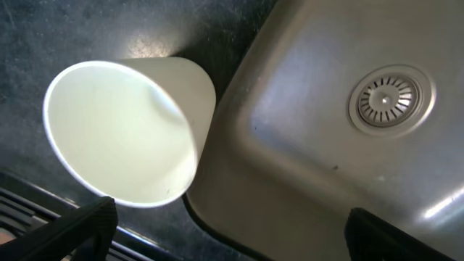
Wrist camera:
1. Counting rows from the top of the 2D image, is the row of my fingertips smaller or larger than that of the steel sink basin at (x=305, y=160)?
larger
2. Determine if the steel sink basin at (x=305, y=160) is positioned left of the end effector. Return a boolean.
false
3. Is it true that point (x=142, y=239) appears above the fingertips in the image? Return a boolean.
false
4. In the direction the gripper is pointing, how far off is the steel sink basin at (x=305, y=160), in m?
about 0.096 m
